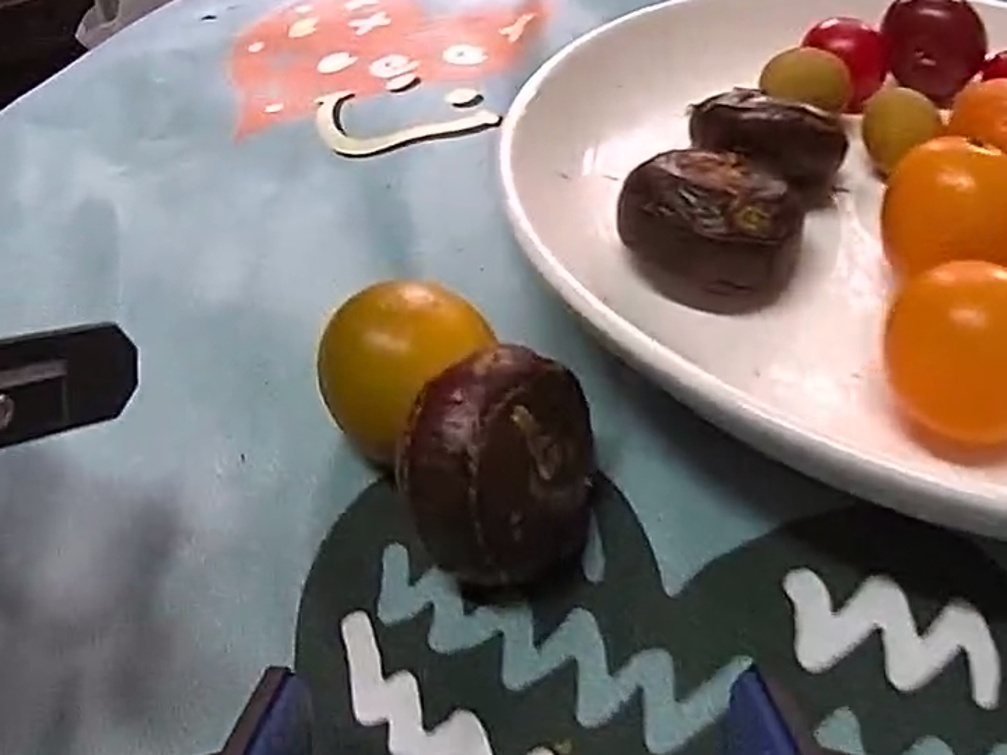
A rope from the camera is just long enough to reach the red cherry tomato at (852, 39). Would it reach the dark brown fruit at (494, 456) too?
yes
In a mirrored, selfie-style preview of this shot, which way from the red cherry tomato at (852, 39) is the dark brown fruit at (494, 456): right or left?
right
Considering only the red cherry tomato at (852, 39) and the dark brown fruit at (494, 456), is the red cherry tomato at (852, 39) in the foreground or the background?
the background
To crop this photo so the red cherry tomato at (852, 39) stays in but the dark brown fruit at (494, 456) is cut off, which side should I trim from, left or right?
left
